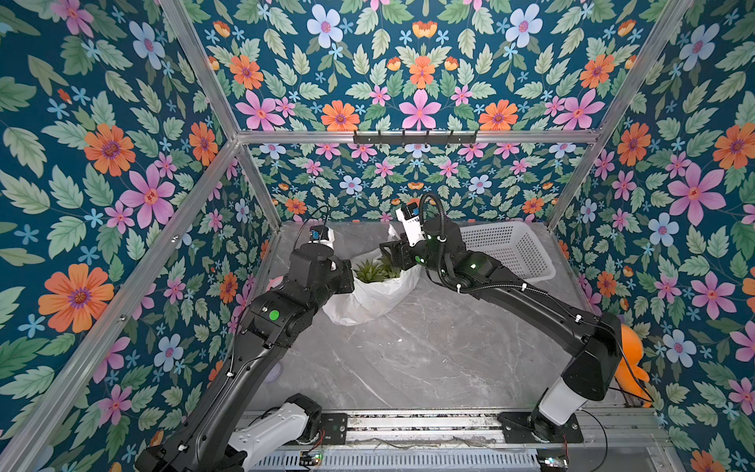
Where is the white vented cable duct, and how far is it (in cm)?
(491, 460), 71.2 cm
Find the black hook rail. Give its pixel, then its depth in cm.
(379, 138), 93.9 cm
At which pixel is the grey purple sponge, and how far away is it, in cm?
(275, 373), 82.2 cm
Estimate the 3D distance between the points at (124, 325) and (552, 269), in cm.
111.0
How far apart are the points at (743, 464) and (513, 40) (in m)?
1.070
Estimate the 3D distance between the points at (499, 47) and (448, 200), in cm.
54.5
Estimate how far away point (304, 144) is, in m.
0.989
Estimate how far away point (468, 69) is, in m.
0.803
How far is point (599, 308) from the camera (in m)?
0.997
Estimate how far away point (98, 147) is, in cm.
54.3
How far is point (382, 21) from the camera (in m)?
0.718
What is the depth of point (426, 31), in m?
0.733
